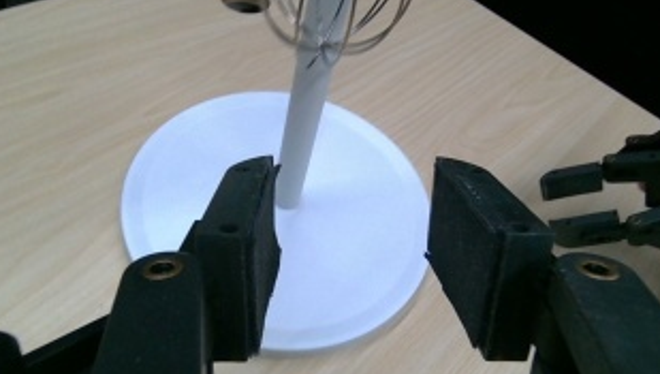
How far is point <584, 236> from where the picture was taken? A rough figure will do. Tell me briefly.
That's 0.29 m.

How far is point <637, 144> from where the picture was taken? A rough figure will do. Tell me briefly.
That's 0.32 m.

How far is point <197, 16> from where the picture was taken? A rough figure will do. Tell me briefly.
That's 0.44 m.

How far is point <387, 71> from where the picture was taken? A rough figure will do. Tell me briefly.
That's 0.45 m.

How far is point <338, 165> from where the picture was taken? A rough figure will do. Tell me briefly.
That's 0.34 m.

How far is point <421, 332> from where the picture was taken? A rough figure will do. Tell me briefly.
That's 0.29 m.

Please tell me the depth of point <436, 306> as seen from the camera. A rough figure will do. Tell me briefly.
Its depth is about 0.30 m.

